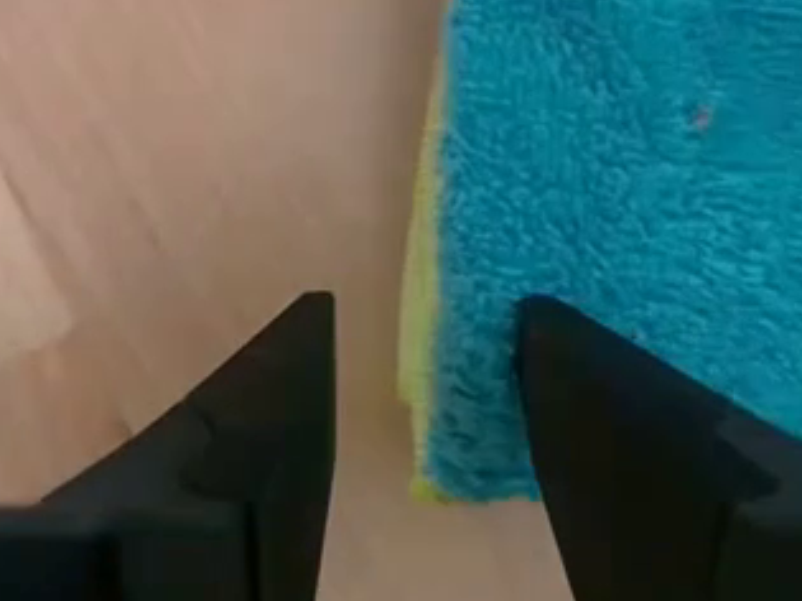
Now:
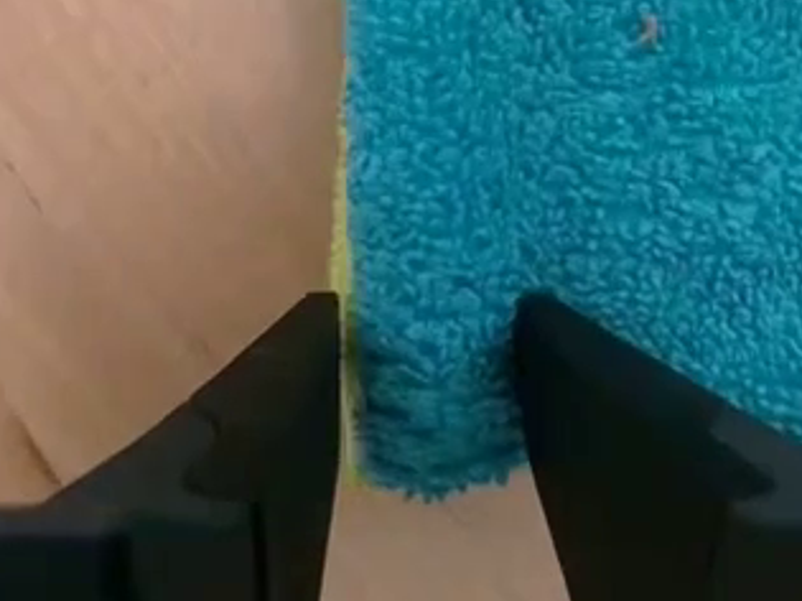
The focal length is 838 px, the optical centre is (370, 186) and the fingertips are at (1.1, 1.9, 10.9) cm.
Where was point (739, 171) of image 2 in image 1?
[751, 240]
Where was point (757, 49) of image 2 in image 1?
[763, 144]
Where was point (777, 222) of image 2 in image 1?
[787, 283]
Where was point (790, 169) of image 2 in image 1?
[789, 241]
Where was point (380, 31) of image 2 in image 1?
[473, 94]
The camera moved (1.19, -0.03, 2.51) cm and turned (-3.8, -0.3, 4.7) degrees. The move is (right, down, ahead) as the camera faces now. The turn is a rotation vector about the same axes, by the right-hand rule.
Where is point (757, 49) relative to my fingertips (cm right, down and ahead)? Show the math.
Match in image 1: (763, 144)
Lens distortion: small
Corrected for the turn = (763, 144) rotated by (3.8, 0.3, -4.7) degrees = (764, 55)
Disparity in x = 764 − 757 = 7 px, too small to triangulate
Depth ≈ 11.8 cm
Right of the camera = (x − centre x) × depth ÷ focal length = (757 − 370) × 11.8 ÷ 838 = 5.4 cm
Down from the camera = (y − centre y) × depth ÷ focal length = (49 − 186) × 11.8 ÷ 838 = -1.9 cm
From the fingertips = (right, down, depth) − fingertips = (5.4, -1.9, 11.8) − (1.1, 1.9, 10.9) = (4.3, -3.8, 0.9) cm
Would the fingertips close on that exact spot? no
